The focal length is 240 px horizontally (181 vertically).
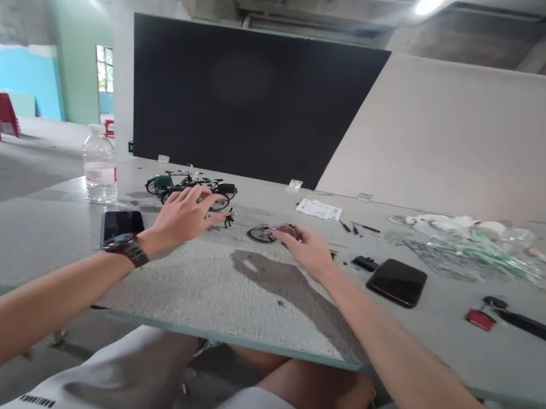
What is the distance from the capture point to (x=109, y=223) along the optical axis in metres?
0.55

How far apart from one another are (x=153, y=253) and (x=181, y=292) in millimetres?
86

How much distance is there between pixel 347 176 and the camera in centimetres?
102.9

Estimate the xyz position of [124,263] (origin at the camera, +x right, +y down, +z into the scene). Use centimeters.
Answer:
(-19.9, 10.5, 28.2)

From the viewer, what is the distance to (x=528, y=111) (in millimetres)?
1115

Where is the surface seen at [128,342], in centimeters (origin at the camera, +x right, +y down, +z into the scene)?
(-26.4, 33.9, 38.0)

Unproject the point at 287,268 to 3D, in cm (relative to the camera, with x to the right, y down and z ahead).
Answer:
(2.3, 15.8, 45.2)

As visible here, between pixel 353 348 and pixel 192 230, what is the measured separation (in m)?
0.30

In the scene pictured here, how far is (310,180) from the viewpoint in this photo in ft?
3.38

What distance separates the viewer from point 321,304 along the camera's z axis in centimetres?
38.8

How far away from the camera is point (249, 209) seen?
0.68 metres

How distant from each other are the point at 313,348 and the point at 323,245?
180 millimetres

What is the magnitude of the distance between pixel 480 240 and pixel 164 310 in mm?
966

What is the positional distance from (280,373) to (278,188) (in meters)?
0.72

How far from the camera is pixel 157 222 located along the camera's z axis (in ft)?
1.13

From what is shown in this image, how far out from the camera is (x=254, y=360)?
44.5 cm

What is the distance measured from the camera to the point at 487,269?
0.70 metres

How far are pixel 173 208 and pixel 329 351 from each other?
33.2 centimetres
